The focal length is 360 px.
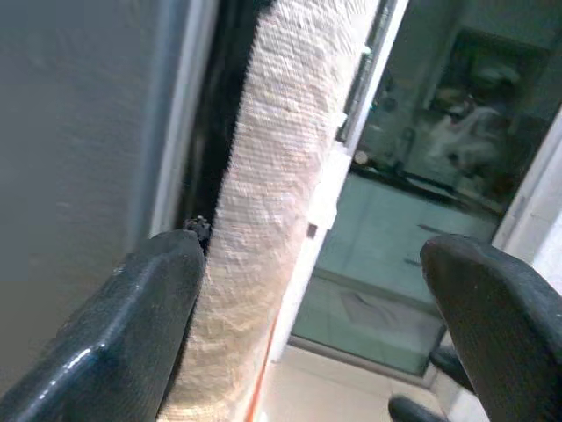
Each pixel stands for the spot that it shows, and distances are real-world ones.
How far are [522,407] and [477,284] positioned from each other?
0.91 inches

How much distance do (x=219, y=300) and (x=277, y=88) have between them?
0.211 feet

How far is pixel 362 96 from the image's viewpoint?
36.51 inches

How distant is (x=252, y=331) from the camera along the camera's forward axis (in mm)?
125

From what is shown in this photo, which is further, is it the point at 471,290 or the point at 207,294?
the point at 207,294

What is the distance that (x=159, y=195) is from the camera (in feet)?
0.380

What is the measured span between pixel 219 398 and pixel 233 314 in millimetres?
37

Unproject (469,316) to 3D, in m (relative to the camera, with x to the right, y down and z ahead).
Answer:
(0.041, 0.023, 0.078)

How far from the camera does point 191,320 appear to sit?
106 millimetres

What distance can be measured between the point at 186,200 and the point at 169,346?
4.9 centimetres

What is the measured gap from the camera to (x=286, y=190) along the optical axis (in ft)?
0.347

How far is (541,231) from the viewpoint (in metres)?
0.991

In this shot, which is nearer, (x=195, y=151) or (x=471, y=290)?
(x=471, y=290)

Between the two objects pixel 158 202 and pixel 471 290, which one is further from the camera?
pixel 158 202

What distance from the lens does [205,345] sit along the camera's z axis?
0.113 m

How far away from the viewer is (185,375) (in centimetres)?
11.4

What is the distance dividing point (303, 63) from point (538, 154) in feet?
3.763

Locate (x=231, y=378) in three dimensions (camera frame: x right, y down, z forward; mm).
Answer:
(-19, 60, 126)

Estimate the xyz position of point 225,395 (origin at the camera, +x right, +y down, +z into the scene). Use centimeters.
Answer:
(-2.1, 6.7, 12.8)

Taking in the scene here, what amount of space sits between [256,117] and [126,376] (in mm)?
64

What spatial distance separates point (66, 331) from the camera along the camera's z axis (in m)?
0.059
